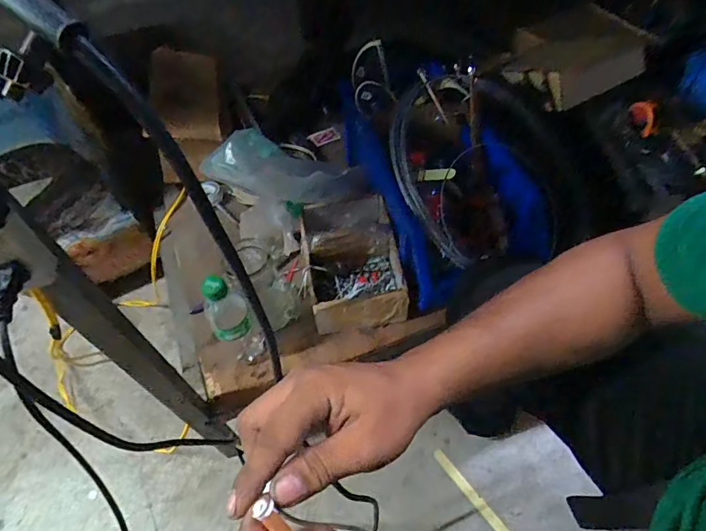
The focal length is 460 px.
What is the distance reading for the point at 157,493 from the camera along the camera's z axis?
2.701ft

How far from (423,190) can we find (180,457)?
2.191 ft

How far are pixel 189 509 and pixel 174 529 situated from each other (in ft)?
0.137

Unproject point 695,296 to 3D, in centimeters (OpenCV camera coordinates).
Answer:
(23.6, 2.2, 31.5)

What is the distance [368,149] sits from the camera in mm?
818

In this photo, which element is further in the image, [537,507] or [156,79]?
[156,79]

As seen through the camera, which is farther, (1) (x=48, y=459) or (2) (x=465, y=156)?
(1) (x=48, y=459)

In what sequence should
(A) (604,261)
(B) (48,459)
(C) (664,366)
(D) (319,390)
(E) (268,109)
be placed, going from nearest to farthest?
1. (D) (319,390)
2. (A) (604,261)
3. (C) (664,366)
4. (B) (48,459)
5. (E) (268,109)

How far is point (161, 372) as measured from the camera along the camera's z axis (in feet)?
1.779

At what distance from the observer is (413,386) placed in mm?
296

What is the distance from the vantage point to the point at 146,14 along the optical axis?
216 millimetres

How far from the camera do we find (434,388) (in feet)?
0.997

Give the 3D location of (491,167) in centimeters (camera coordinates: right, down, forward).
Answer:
(23.1, -16.3, 76.1)

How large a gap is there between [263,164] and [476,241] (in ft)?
1.258

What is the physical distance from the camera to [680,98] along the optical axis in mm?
1015

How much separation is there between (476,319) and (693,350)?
0.244 meters

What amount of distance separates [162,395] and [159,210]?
51.9 centimetres

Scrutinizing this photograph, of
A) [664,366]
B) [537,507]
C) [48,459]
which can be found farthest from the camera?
[48,459]

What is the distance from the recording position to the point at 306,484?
10.07 inches

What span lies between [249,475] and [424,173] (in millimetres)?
536

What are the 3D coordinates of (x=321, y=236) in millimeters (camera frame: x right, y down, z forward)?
(-51, -47, 747)

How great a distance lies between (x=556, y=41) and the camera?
4.004 feet

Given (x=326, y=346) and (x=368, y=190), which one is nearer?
(x=326, y=346)
